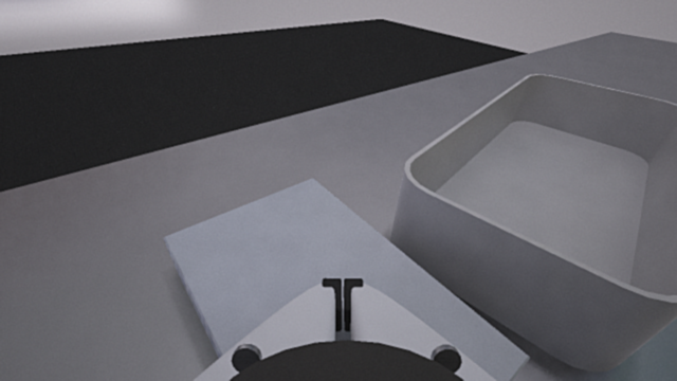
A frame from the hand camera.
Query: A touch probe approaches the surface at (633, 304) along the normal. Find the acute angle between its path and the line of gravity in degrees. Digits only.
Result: 90
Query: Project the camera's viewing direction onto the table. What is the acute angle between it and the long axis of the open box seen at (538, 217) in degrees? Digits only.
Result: 40
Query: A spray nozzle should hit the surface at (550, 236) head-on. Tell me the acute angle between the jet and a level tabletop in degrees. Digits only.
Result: 90
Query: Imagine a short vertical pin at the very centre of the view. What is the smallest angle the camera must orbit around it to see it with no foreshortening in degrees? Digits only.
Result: 37
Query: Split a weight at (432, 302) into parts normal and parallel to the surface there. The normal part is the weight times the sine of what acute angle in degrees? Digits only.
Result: 90
